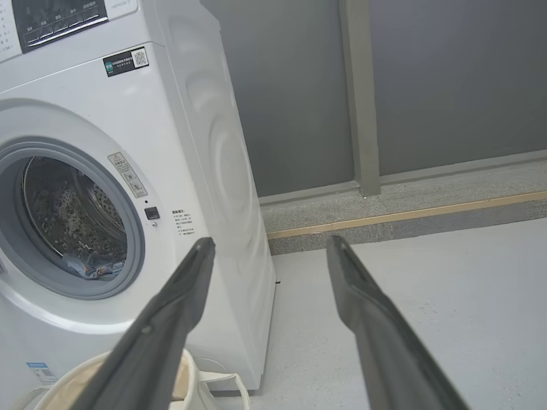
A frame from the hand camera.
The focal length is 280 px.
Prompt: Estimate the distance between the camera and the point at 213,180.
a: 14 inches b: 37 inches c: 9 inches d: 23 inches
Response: d: 23 inches

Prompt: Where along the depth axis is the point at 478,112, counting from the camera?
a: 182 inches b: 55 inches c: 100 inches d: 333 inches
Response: b: 55 inches

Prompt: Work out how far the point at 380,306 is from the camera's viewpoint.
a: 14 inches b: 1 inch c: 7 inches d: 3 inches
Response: d: 3 inches

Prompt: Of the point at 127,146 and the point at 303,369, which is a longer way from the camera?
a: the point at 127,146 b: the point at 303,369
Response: b: the point at 303,369

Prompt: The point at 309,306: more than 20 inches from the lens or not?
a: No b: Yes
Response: b: Yes

